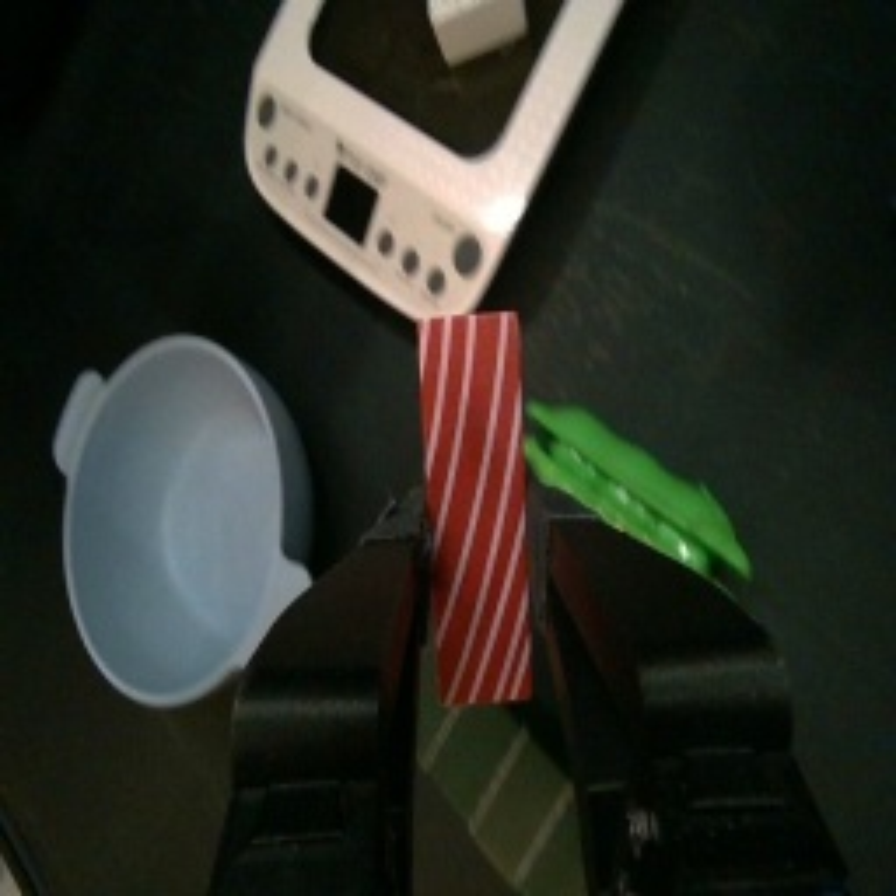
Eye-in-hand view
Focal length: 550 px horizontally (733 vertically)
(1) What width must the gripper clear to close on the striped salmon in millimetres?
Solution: About 23 millimetres
